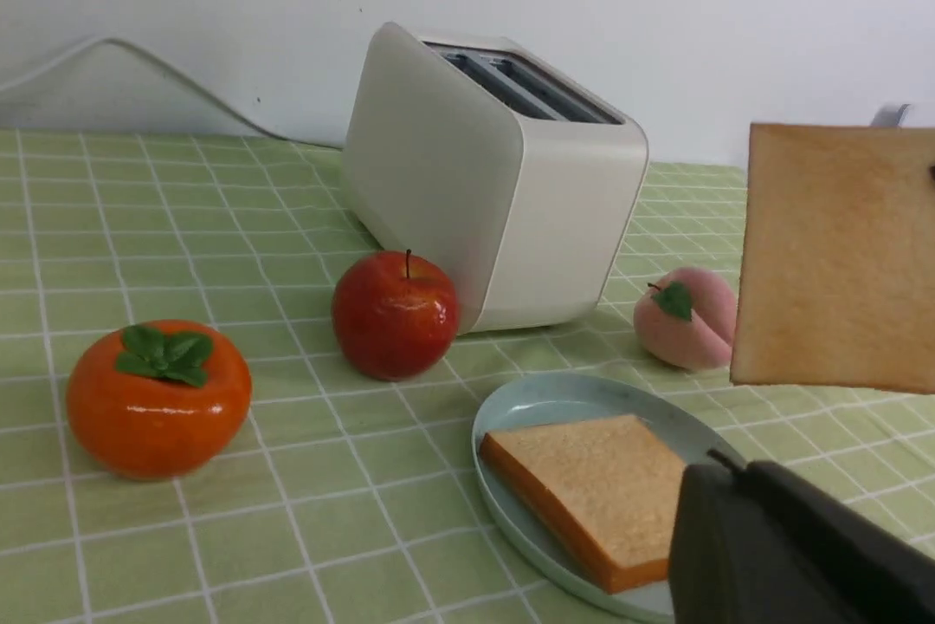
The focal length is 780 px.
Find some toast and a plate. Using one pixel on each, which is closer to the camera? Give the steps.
Toast: at (860, 239), depth ≈ 36.1 cm
Plate: at (552, 397), depth ≈ 52.9 cm
Compare the depths: 36.1 < 52.9
Closer: toast
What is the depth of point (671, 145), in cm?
104.4
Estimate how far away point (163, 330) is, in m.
0.389
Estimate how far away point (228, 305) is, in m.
0.528
